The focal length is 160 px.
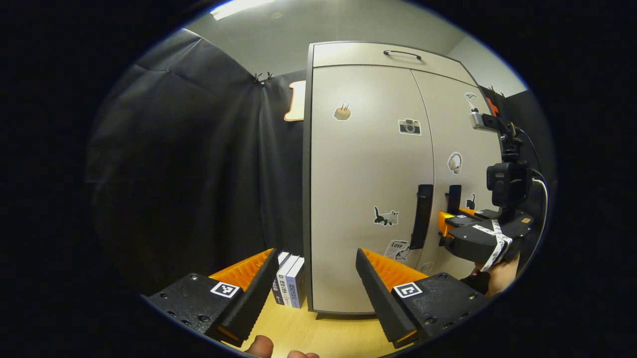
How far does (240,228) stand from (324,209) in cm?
47.4

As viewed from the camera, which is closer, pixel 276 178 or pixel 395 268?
pixel 395 268

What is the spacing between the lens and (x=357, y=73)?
0.945 ft

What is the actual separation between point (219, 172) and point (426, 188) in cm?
62.3

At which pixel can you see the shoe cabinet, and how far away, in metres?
(368, 189), 0.296 metres

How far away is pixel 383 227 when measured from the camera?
0.290 m

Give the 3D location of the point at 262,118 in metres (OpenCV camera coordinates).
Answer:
(-0.304, -0.383, 0.746)

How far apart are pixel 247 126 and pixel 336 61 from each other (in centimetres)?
52.4

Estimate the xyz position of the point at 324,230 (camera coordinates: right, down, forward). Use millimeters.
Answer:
(12, 117, 319)

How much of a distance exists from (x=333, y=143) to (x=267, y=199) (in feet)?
1.808

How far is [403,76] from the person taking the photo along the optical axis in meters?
0.259

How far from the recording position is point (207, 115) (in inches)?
16.45

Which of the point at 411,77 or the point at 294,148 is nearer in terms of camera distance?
the point at 411,77

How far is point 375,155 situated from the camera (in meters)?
0.290

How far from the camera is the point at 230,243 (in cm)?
52.8

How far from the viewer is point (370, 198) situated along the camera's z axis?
29.5 cm

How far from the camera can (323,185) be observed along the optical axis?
12.49 inches

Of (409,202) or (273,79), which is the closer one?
(409,202)
